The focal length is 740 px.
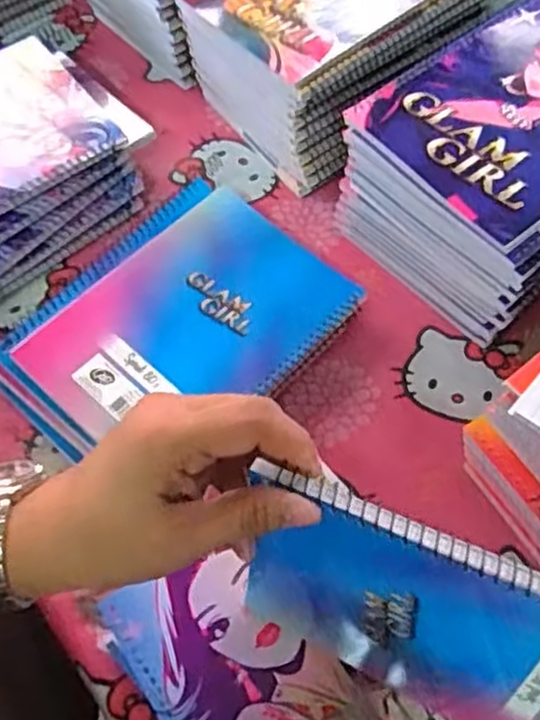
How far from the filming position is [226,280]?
21.00 inches

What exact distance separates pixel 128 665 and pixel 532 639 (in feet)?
0.737

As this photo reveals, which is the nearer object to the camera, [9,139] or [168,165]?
[9,139]

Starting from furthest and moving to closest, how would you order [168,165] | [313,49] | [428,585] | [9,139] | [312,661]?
[168,165]
[9,139]
[313,49]
[312,661]
[428,585]

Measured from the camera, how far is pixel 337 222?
57.3cm

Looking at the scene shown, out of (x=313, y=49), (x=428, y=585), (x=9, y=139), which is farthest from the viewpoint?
(x=9, y=139)

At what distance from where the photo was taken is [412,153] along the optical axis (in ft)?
1.499

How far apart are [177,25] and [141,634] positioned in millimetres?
465

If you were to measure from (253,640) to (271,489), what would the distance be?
0.151 metres

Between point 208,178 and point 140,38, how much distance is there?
17.0cm

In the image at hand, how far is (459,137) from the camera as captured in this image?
0.461 metres

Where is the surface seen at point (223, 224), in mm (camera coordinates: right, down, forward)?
(-34, -102, 552)

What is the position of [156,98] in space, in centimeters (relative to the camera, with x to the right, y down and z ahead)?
(-10.2, -23.8, 67.0)

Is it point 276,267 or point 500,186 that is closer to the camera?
point 500,186

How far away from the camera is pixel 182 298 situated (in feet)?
1.736

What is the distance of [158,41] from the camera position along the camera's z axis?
0.635 meters

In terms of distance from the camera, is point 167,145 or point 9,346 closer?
point 9,346

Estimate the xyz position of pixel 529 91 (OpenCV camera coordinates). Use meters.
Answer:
(0.175, -0.182, 0.475)

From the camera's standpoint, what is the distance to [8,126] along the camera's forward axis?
0.565 m

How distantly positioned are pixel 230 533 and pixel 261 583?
13.8 centimetres

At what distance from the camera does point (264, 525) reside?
0.310m

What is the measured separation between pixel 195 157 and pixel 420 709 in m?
0.442

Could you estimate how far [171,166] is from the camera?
0.618 meters
